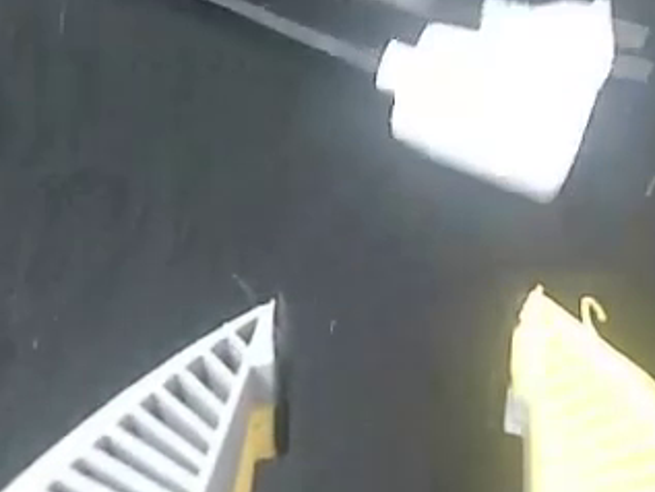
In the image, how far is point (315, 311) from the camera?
0.735ft

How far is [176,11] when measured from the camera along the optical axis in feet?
0.873

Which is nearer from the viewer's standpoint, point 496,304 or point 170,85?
point 496,304

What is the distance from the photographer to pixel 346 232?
234mm

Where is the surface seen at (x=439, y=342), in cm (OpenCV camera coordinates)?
(2.6, 2.3, 22.1)

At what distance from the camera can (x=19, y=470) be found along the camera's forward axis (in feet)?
0.672

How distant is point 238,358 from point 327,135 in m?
0.141

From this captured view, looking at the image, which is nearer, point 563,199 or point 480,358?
point 480,358

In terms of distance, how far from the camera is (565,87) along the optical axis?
23.0 centimetres

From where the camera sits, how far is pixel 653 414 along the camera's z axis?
0.329 feet

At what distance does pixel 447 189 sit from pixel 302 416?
0.070 metres

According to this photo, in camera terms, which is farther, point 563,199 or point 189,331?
point 563,199

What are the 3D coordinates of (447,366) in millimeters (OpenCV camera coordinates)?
(28, 28, 219)

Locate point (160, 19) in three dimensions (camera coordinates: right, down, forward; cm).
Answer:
(-4.7, -6.4, 26.4)

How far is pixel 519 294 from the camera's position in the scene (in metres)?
0.228

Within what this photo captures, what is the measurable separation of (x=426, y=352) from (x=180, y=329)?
5.7 cm

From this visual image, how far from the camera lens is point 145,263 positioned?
0.228 metres

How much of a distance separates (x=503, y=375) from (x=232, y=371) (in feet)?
0.376

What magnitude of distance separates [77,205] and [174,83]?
4.4cm

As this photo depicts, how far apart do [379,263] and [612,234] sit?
6.1cm

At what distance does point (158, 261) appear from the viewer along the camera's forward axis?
229 mm
